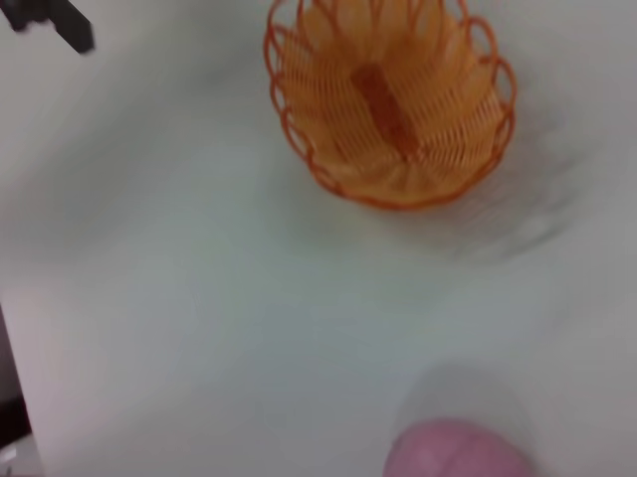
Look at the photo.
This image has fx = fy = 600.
* **the basket at (x=388, y=104) depth beyond the spot at pixel (x=264, y=457):** 5.8 centimeters
* **the spot at pixel (x=274, y=18) distance from the spot at pixel (x=402, y=57):** 10.9 centimeters
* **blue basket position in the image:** No blue basket visible
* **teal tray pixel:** No teal tray in view
